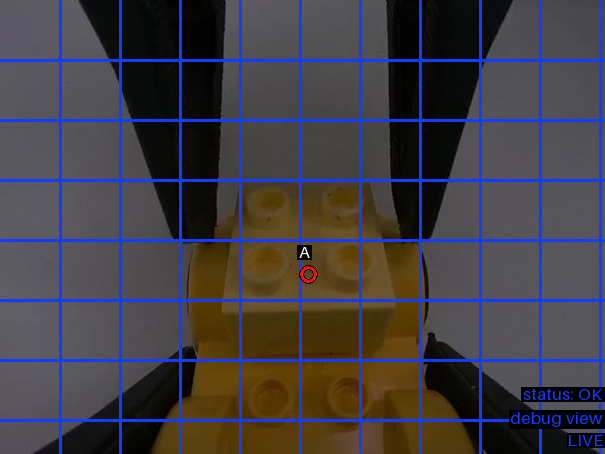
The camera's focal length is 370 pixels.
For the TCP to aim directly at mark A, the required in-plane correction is 0.1 cm left and 3.4 cm up.
